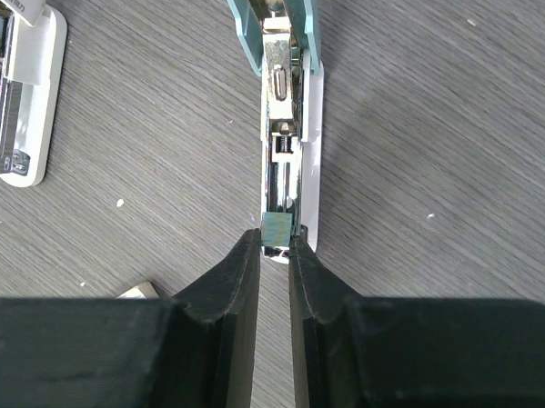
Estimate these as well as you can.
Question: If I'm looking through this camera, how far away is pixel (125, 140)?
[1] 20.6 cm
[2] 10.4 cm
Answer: [1]

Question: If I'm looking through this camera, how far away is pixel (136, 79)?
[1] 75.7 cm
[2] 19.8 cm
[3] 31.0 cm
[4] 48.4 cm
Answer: [2]

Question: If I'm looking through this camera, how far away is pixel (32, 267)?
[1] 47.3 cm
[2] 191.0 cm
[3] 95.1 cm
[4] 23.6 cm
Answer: [4]

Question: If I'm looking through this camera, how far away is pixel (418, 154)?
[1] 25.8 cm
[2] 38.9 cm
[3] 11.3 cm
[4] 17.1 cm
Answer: [4]

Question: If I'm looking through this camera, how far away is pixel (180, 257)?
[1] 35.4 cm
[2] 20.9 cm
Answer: [2]

